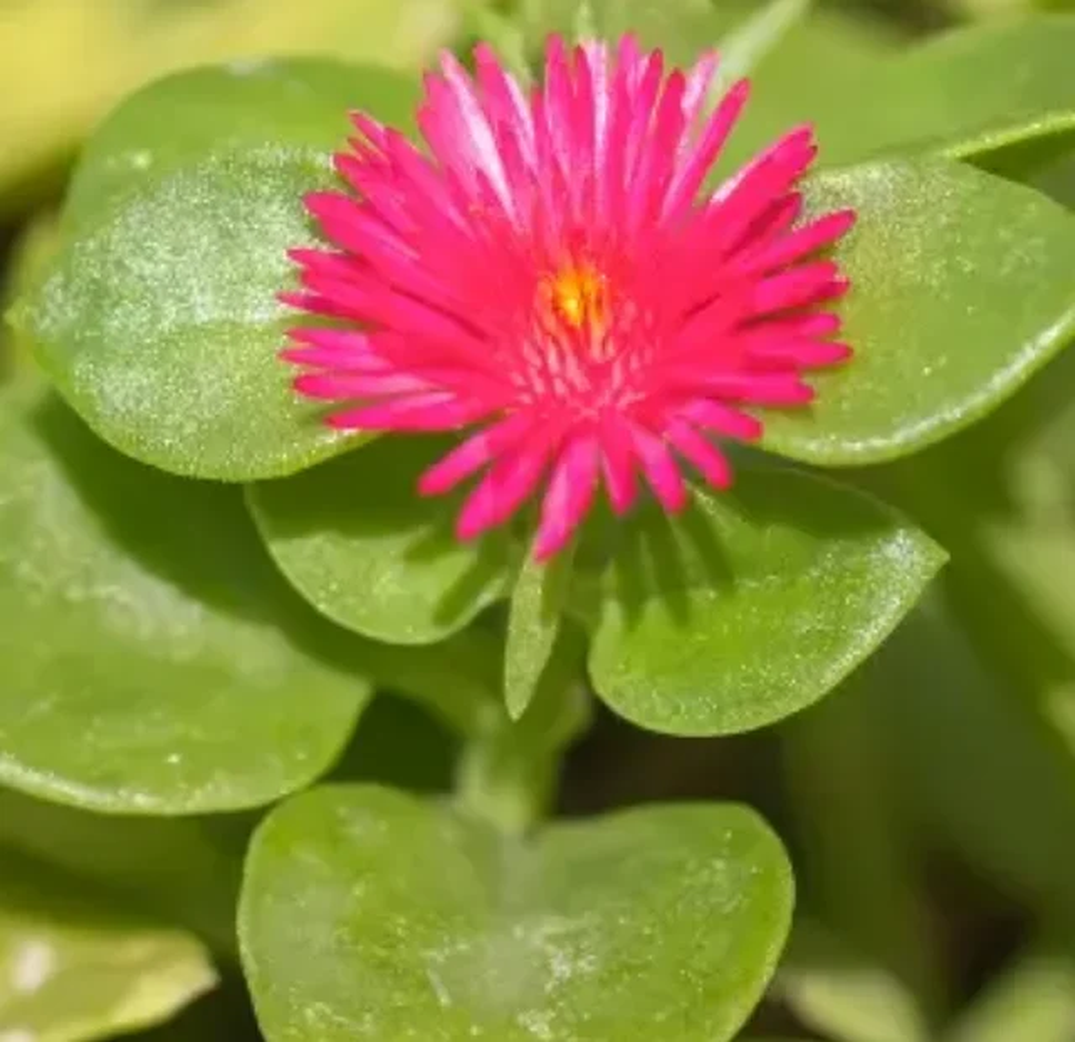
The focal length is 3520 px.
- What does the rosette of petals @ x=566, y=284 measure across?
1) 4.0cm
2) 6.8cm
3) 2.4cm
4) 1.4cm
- 4
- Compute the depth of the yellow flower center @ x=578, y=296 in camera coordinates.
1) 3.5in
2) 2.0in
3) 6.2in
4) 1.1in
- 1
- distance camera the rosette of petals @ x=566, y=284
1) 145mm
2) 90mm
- 2
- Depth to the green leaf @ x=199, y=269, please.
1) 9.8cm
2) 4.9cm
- 1
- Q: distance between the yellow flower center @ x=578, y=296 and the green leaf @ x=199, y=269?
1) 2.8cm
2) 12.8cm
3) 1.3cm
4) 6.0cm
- 3
